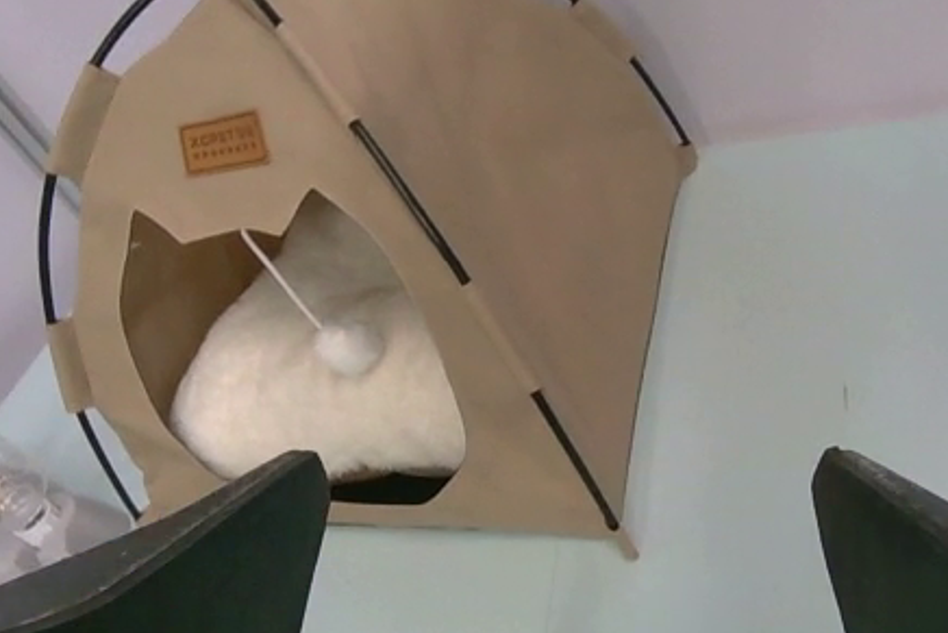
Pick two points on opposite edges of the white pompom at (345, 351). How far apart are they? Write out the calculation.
Real size: about 4.6 cm
Edges: (316, 351), (381, 351)
Size in the image = 381 - 316 = 65 px
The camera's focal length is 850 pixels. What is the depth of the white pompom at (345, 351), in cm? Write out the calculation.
Depth = focal length * real size / size in the image = 850 * 4.6 / 65 = 60.2 cm
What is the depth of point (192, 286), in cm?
62.9
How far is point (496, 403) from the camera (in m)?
0.519
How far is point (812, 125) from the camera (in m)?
0.788
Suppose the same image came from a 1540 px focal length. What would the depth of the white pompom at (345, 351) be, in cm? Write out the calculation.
Depth = focal length * real size / size in the image = 1540 * 4.6 / 65 = 109.0 cm
